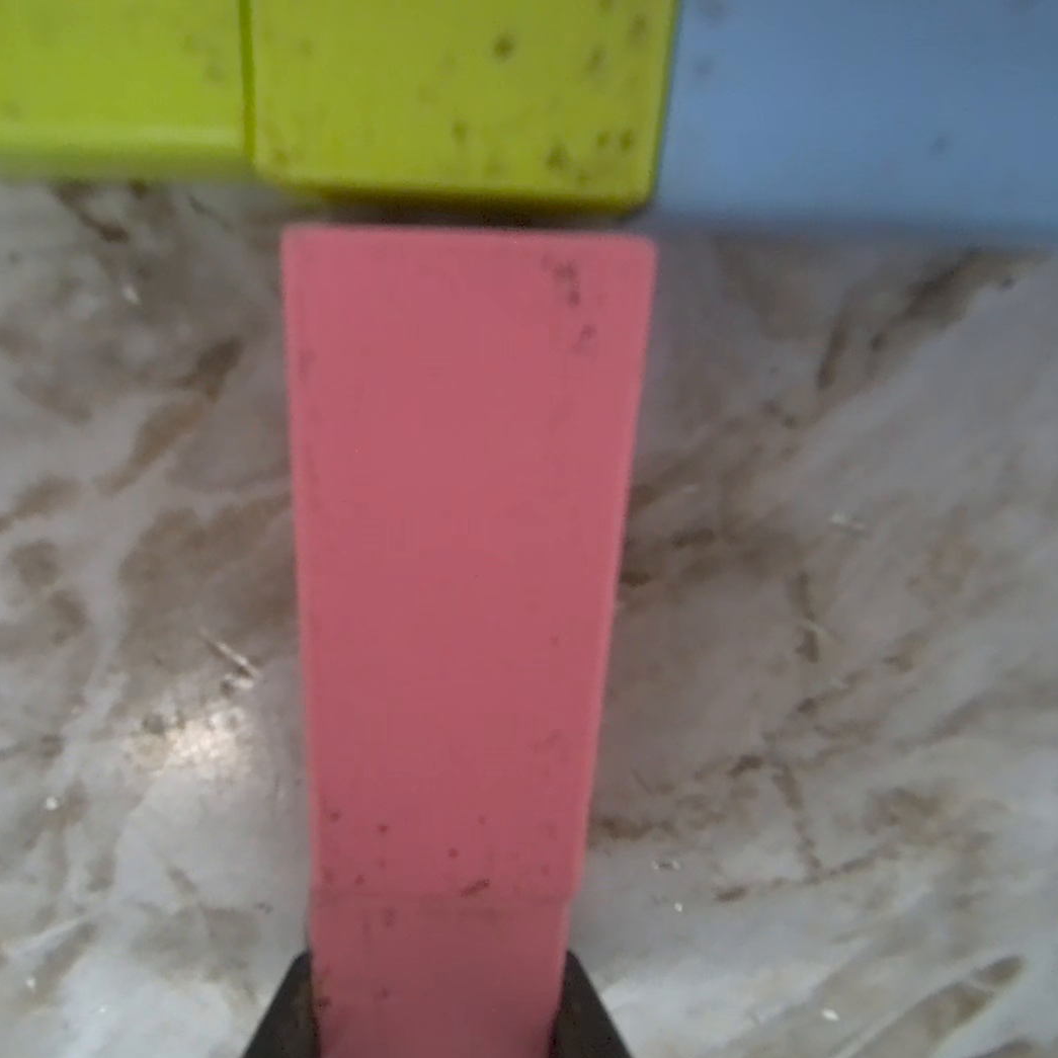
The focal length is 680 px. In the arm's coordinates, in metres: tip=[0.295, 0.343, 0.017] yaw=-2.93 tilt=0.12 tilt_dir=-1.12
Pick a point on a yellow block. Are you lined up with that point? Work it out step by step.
Yellow block: at (482, 98)
Spot straight below the gripper: (442, 991)
Offset right in the image: about 0.003 m
Offset up in the image: about 0.094 m
Image right, in the arm's axes = (cos(yaw), sin(yaw)) = (cos(-2.93), sin(-2.93)) = (-0.978, -0.210)
Image up, in the arm's axes = (-sin(yaw), cos(yaw)) = (0.210, -0.978)
Move = offset right * image right + offset up * image up = 0.003 * (-0.978, -0.210) + 0.094 * (0.210, -0.978) = (0.017, -0.093) m
Target = tip + move = (0.295, 0.343) + (0.017, -0.093) = (0.312, 0.250) m
Distance to move = sqrt(0.017^2 + (-0.093)^2) = 0.095 m
Lined up (within 0.02 m)? 0.095 >= 0.02, so no
